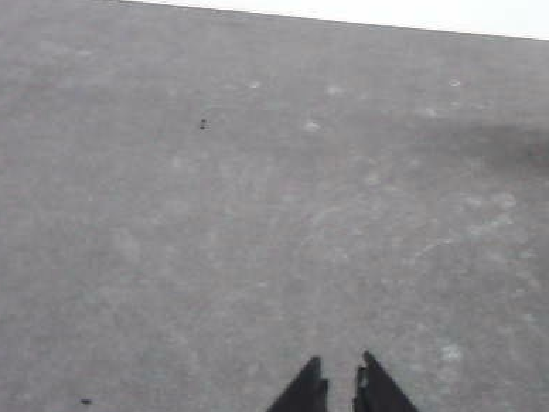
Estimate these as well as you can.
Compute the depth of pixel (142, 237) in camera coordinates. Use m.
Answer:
about 0.346 m
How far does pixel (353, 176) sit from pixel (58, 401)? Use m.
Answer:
about 0.228 m
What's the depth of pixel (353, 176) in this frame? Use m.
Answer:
about 0.413 m
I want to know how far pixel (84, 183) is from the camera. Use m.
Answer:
about 0.389 m
